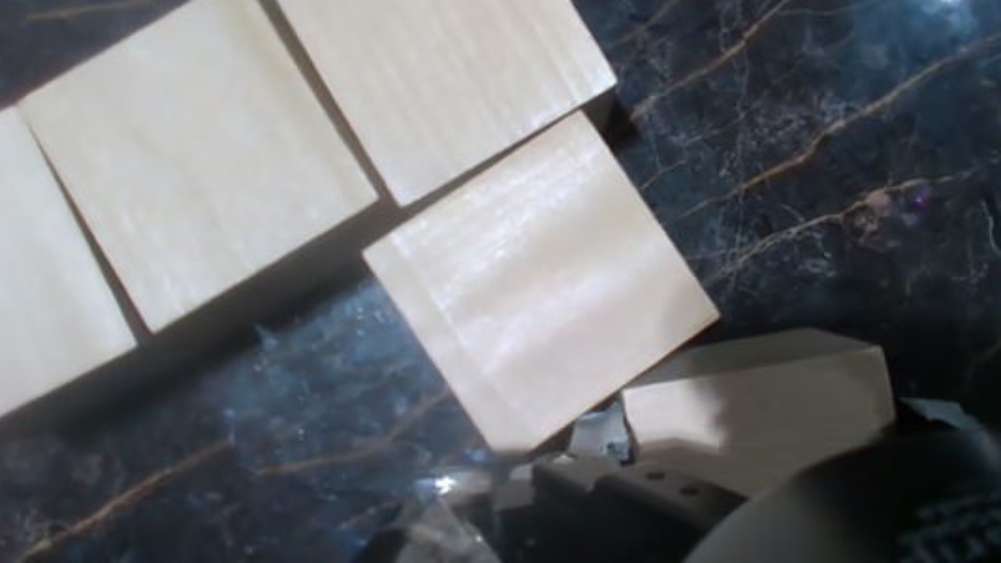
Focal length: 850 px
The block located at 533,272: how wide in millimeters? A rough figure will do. 59 mm, roughly.
